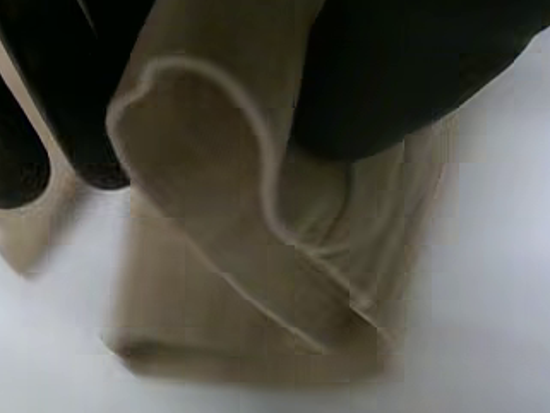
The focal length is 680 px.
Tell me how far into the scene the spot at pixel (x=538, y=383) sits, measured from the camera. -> 27.4 centimetres.
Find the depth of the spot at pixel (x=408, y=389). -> 28.5 centimetres.
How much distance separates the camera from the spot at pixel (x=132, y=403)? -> 31.2 centimetres.
